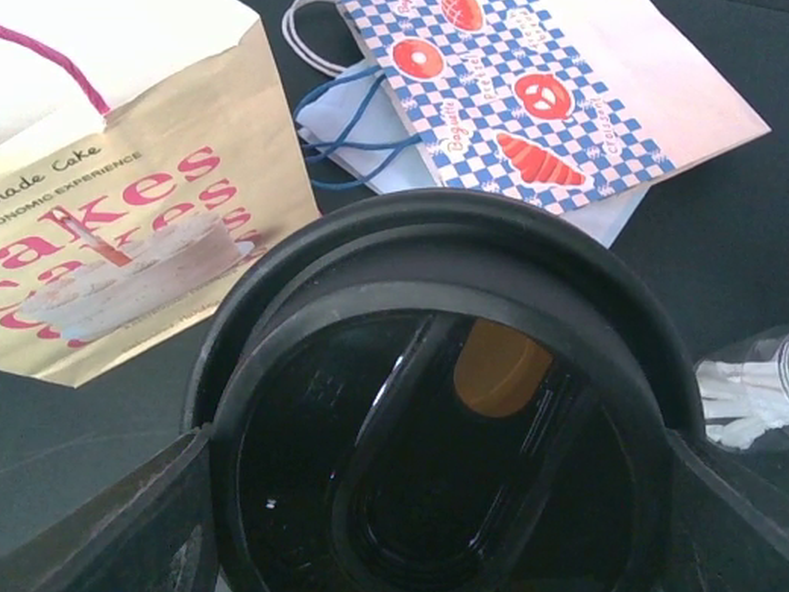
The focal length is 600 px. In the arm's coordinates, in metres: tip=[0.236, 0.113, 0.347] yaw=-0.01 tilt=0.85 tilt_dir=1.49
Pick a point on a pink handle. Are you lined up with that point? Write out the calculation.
Pink handle: at (70, 70)
Where the gripper would land, going straight down: (437, 462)
Gap right in the image ≈ -0.119 m
Gap up in the image ≈ 0.129 m
Image right, in the arm's axes = (cos(yaw), sin(yaw)) = (cos(-0.01), sin(-0.01)) = (1.000, -0.010)
Image up, in the arm's axes = (-sin(yaw), cos(yaw)) = (0.010, 1.000)
Move = gap right × image right + gap up × image up = -0.119 × (1.000, -0.010) + 0.129 × (0.010, 1.000) = (-0.118, 0.130) m
Target = tip + move = (0.236, 0.113) + (-0.118, 0.130) = (0.118, 0.243) m
Distance to move = √((-0.118)² + 0.130²) = 0.176 m
Lined up (within 0.02 m)? 0.176 ≥ 0.02, so no
